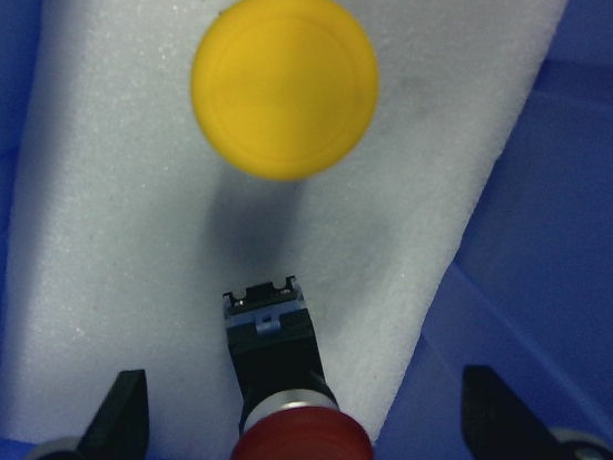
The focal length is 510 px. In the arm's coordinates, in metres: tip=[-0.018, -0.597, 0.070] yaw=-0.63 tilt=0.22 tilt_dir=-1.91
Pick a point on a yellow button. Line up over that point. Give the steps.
Yellow button: at (285, 67)
Spot straight below the gripper: (299, 379)
Offset right in the picture ≈ -0.008 m
Offset up in the picture ≈ 0.097 m
Picture right, in the arm's axes = (cos(yaw), sin(yaw)) = (cos(-0.63), sin(-0.63)) = (0.808, -0.589)
Picture up, in the arm's axes = (-sin(yaw), cos(yaw)) = (0.589, 0.808)
Move = offset right × picture right + offset up × picture up = -0.008 × (0.808, -0.589) + 0.097 × (0.589, 0.808) = (0.051, 0.083) m
Goal = tip + move = (-0.018, -0.597) + (0.051, 0.083) = (0.033, -0.514) m
Distance to move = √(0.051² + 0.083²) = 0.097 m
Already lined up (within 0.02 m)? 0.097 ≥ 0.02, so no
